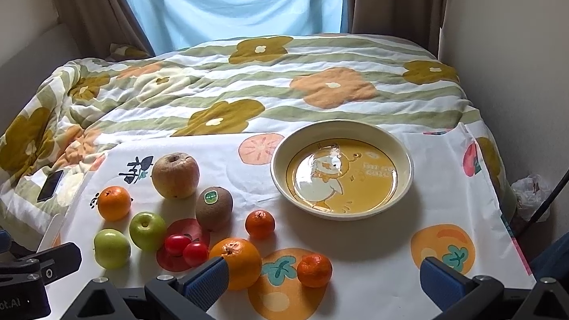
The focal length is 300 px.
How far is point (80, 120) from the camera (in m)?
0.903
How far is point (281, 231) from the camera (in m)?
0.378
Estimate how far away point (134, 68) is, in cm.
116.3
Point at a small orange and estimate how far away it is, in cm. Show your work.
Pixel: (243, 258)
Edge pixels: (224, 239), (252, 285)
Size in pixels = √((252 - 224)² + (285 - 239)²) = 54 px
Actual size ≈ 5.8 cm
Depth = focal length · actual size / size in pixels = 300 · 5.8 / 54 = 32.2 cm
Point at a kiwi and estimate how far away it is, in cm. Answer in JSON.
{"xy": [214, 205], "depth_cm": 36.4}
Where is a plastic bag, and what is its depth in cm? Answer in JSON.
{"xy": [533, 189], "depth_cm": 76.0}
